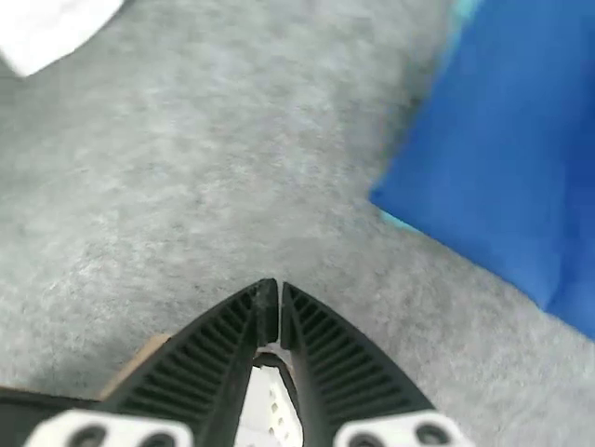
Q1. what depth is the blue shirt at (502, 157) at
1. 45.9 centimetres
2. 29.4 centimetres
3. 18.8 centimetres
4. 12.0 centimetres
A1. 3

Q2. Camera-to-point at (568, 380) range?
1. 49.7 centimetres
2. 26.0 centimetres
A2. 2

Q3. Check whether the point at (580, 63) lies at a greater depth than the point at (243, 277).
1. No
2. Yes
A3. 1

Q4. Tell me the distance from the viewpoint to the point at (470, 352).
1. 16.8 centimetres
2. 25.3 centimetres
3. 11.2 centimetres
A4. 2

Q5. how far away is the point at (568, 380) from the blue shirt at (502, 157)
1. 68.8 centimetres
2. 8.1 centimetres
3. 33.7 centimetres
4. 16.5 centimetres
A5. 4

